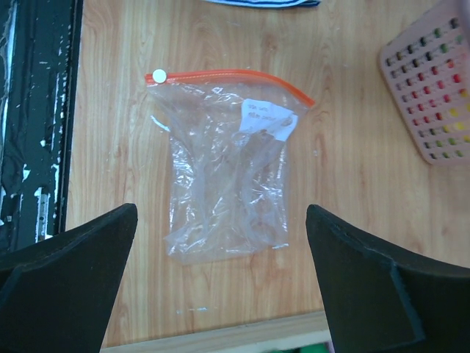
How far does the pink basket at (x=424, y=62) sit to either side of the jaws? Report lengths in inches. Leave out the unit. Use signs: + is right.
+11.3
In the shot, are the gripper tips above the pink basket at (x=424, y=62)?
no
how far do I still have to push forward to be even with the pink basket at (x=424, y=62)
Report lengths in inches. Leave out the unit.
12.3
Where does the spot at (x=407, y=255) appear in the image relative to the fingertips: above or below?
below
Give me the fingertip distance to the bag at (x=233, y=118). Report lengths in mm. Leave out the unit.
260
